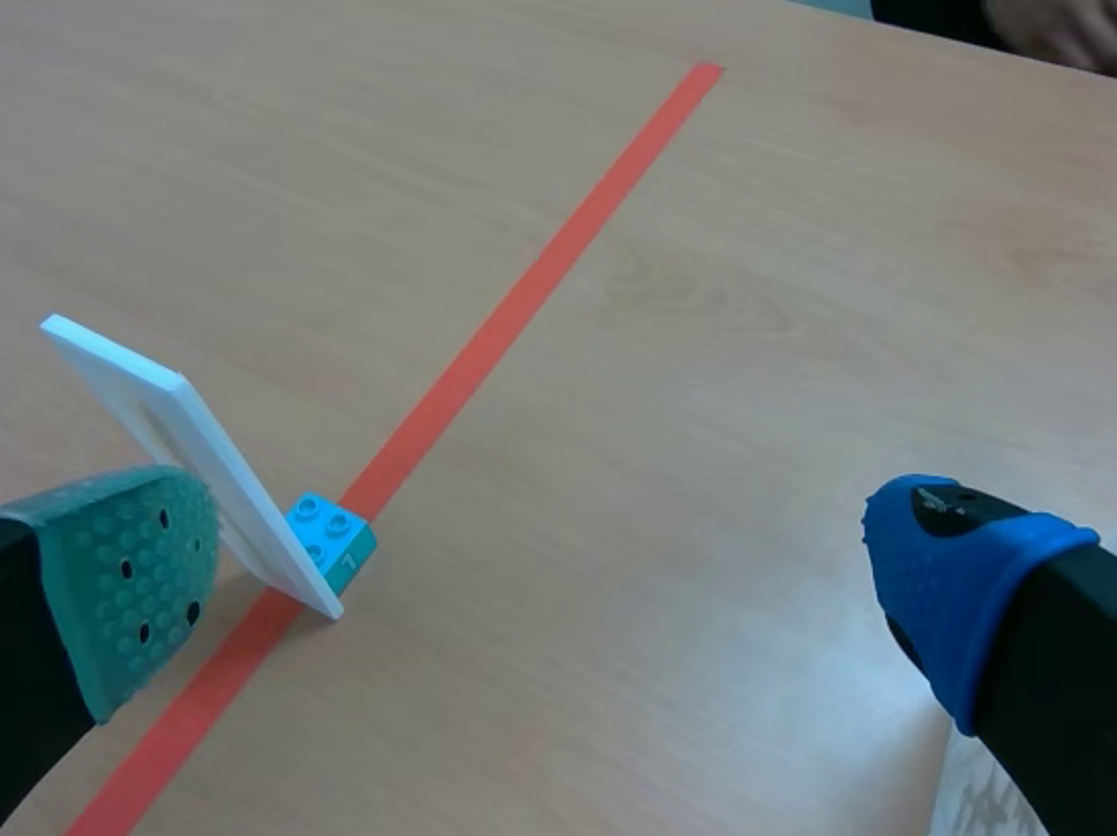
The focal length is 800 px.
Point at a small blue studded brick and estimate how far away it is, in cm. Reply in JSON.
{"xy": [340, 540], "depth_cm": 32.8}
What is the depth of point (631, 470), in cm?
36.8
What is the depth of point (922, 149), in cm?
48.6
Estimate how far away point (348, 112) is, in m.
0.512
